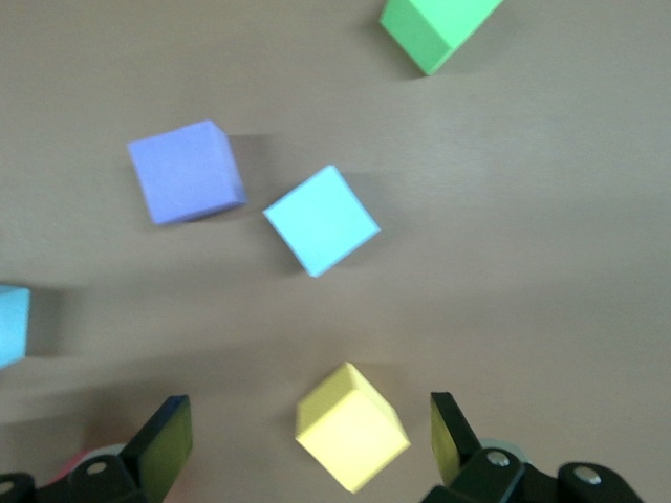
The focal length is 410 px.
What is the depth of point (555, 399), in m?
0.383
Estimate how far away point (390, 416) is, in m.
0.338
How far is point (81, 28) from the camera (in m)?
0.328
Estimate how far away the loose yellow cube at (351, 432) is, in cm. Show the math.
Real span ≈ 8.8 cm
Endpoints: (313, 388), (383, 468)
Span in the image = √((383 − 313)² + (468 − 388)²) = 106 px
Distance = focal length × real span ÷ span in the image = 410 × 8.8 ÷ 106 = 34.0 cm
